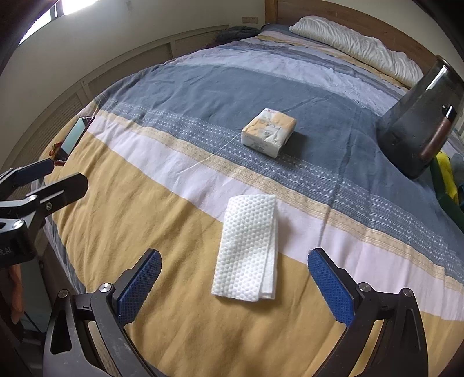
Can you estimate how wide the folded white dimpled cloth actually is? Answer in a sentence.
Width-wise, the folded white dimpled cloth comes in at 5.3 cm.
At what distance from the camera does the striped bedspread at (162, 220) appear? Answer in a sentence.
Measured from the camera, the striped bedspread is 19.2 cm away.
